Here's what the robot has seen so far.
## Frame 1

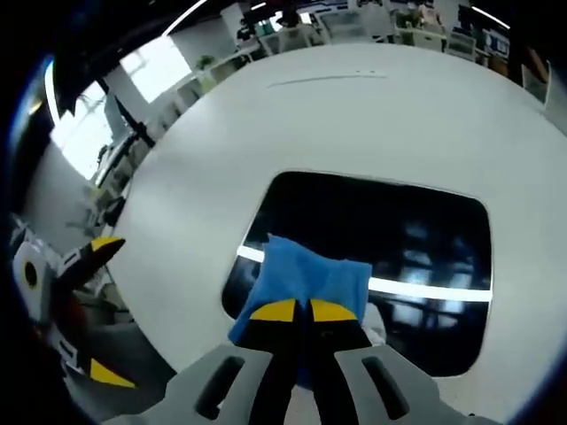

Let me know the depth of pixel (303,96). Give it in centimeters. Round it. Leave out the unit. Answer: 31
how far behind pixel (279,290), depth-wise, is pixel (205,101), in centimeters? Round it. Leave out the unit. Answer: 45
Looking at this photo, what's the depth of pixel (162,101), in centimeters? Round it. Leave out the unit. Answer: 299
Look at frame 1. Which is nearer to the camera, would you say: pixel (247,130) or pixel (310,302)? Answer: pixel (310,302)
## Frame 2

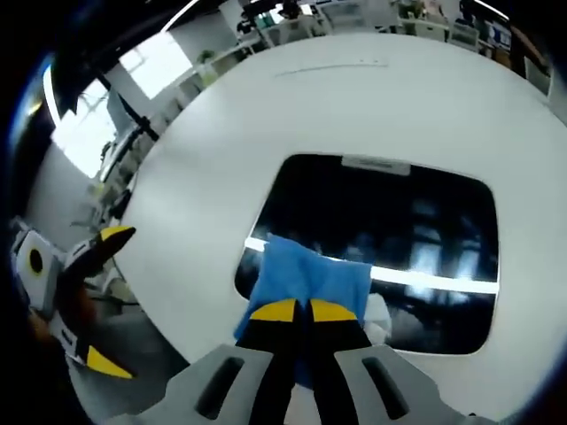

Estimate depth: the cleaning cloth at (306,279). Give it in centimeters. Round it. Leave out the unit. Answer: 12
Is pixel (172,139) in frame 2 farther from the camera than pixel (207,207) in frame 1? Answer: yes
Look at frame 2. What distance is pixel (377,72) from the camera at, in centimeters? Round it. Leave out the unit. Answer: 26
